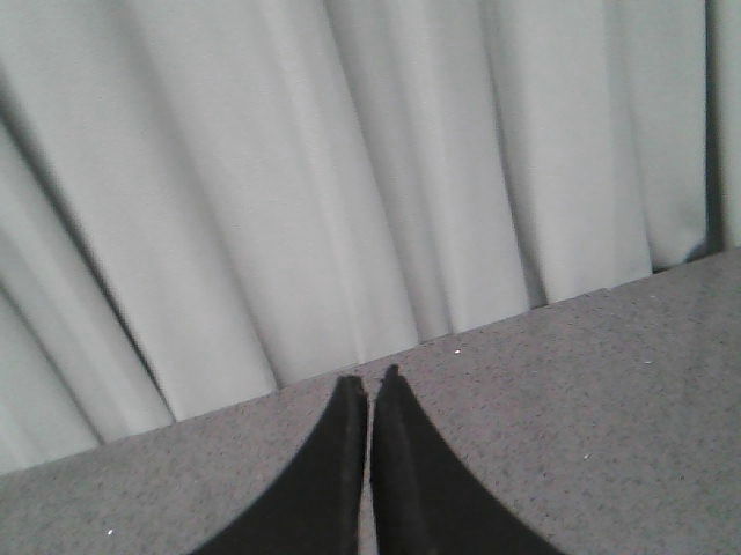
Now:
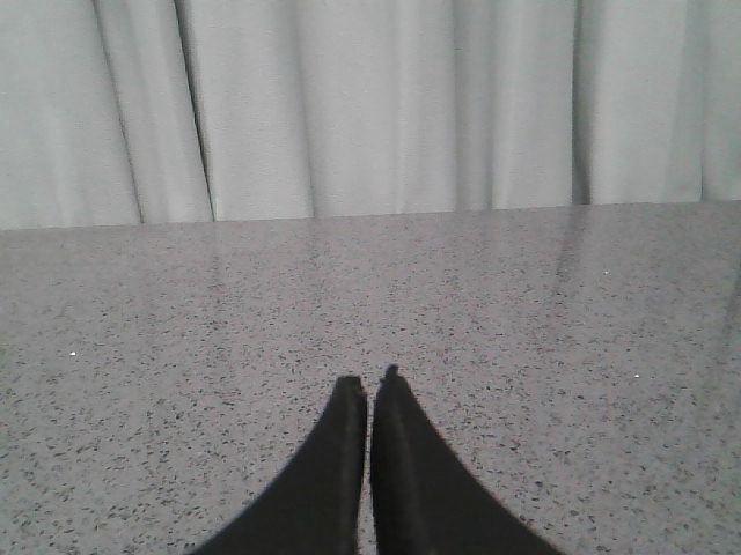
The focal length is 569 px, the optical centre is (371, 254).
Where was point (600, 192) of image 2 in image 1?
[555, 290]
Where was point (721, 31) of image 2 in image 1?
[650, 108]
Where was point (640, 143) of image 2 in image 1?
[587, 239]
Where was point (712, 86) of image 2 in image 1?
[647, 159]
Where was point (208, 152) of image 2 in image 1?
[152, 361]
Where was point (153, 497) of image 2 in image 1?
out of view
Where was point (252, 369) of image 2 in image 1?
out of view
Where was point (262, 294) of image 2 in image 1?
out of view
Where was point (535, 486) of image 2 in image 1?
out of view
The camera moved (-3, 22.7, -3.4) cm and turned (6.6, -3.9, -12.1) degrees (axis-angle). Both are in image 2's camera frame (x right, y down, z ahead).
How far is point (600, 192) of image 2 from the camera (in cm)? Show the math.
Same point in image 1: (555, 290)
Lens distortion: small
With the camera's turn undone = (555, 290) rotated by (-6.6, 3.9, 12.1) degrees = (583, 402)
Shift in y = 402 - 192 = 210 px
Pixels from centre = 402 - 254 = 148 px
Depth = (focal length * move down - pixels from centre * move ahead) / shift = (569 * 22.7 - 148 * (-3.4)) / 210 = (12916.3 - (-503.2)) / 210 = 13419.5 / 210 = 63.9 cm
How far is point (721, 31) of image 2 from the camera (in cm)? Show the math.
Same point in image 1: (650, 108)
Lens distortion: small
With the camera's turn undone = (650, 108) rotated by (-6.6, 3.9, 12.1) degrees = (713, 238)
Shift in y = 238 - 31 = 207 px
Pixels from centre = 238 - 254 = -16 px
Depth = (focal length * move down - pixels from centre * move ahead) / shift = (569 * 22.7 - (-16) * (-3.4)) / 207 = (12916.3 - 54.4) / 207 = 12861.9 / 207 = 62.1 cm
